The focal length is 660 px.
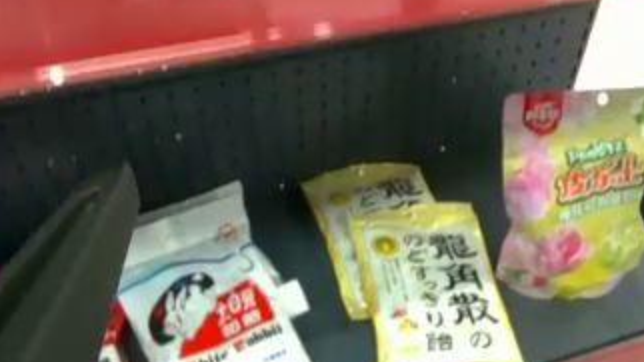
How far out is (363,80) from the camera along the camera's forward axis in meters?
0.676

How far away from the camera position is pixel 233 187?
0.694 meters

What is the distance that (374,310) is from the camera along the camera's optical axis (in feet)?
1.929

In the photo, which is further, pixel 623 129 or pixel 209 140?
pixel 209 140

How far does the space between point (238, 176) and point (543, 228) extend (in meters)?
0.317

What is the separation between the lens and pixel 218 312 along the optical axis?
0.563 metres

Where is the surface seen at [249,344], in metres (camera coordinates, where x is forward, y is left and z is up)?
(0.549, 0.062, -0.140)

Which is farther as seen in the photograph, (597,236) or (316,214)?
(316,214)

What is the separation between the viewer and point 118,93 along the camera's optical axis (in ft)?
1.975

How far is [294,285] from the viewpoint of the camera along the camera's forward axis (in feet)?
1.976

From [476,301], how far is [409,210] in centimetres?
12.5

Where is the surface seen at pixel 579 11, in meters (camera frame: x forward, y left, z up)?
(0.704, -0.276, 0.182)

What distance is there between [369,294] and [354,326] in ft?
0.106

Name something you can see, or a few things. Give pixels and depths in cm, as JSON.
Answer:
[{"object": "white bag", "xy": [216, 339], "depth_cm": 55.0}]

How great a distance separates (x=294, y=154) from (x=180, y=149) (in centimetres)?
12.2

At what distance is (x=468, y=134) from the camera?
77.0 centimetres

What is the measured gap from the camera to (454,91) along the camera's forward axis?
723 millimetres

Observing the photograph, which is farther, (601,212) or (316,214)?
(316,214)
